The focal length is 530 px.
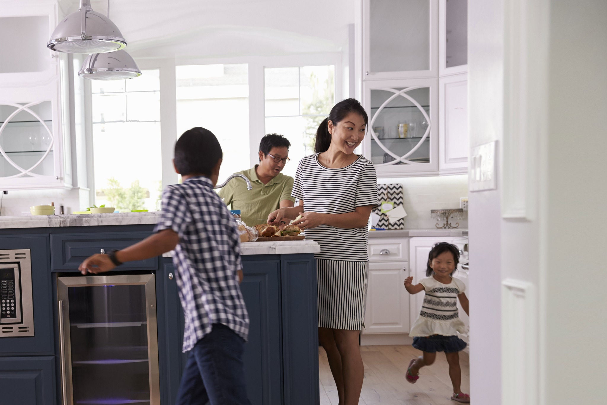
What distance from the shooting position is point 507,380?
1.14 meters

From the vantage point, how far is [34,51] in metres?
4.50

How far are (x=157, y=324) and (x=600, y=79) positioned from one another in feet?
5.78

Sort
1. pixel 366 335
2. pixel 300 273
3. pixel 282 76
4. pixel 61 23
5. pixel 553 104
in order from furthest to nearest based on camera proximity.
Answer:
pixel 282 76
pixel 366 335
pixel 61 23
pixel 300 273
pixel 553 104

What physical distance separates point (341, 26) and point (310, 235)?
112 inches

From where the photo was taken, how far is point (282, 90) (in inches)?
186

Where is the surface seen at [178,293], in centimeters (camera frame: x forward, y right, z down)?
(211, -50, 36)

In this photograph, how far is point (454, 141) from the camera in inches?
161

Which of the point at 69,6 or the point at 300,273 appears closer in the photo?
the point at 300,273

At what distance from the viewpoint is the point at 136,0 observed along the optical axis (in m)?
4.50

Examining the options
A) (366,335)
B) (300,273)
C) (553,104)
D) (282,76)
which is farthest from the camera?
(282,76)

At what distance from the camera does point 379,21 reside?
4285mm

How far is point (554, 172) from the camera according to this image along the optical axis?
1.04 m

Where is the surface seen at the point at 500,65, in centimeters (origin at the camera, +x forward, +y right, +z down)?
(114, 42, -29)

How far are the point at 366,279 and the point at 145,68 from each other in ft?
11.1

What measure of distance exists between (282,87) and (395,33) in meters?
1.09

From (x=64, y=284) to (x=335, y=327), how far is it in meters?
1.13

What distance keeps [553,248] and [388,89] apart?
335 centimetres

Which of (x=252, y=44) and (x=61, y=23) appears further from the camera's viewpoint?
(x=252, y=44)

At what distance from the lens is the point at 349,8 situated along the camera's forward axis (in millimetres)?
4516

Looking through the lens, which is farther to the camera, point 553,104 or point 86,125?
point 86,125

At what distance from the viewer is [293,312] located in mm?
2010

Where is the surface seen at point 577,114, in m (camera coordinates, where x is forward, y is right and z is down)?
(1.04, 0.54, -0.17)
